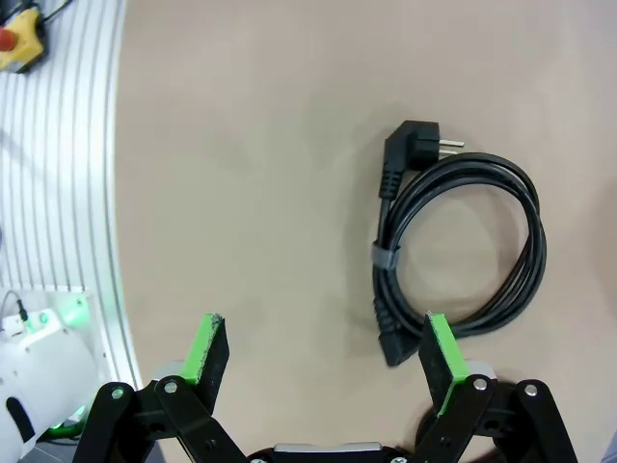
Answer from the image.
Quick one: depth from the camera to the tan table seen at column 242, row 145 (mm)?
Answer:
Approximately 256 mm.
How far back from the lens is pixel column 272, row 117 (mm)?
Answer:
Close to 252 mm.
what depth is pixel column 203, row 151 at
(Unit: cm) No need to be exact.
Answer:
Pixel column 203, row 151 sits about 26 cm away.
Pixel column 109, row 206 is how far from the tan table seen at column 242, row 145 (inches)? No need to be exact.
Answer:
About 10 in, straight-line.
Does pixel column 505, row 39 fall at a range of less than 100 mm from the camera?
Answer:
no
